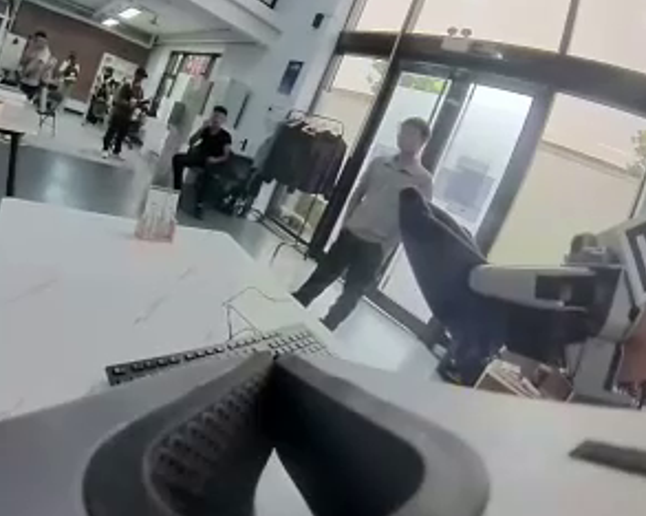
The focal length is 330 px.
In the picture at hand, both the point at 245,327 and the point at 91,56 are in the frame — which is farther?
the point at 91,56

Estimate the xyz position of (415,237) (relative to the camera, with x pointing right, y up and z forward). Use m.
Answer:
(0.089, 0.019, 0.319)

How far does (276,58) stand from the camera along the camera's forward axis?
3994mm

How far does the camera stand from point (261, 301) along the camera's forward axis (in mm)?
811

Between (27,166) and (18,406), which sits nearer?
(18,406)

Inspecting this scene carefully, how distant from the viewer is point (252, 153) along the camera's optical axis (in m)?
4.158

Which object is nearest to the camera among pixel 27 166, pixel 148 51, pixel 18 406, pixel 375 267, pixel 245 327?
pixel 18 406

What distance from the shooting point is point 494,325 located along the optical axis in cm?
29.6

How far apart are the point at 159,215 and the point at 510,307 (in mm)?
806

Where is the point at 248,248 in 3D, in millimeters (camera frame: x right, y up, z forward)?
(-745, 89, 3265)

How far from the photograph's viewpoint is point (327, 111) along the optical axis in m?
3.844

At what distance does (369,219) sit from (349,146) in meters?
1.855

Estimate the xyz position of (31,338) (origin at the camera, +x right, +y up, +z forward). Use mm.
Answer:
(-397, -134, 365)

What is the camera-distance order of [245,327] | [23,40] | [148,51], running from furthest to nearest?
1. [148,51]
2. [23,40]
3. [245,327]

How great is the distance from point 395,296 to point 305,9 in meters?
3.837

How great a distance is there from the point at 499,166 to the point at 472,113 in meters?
0.580

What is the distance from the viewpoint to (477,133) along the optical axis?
9.267 feet

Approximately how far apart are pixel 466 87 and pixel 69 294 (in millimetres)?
3454

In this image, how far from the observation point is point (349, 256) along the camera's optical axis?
217.2 cm

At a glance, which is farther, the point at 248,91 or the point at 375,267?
the point at 248,91

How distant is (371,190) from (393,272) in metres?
1.447

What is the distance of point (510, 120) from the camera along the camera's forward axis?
264.8cm

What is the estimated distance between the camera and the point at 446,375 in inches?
102.08
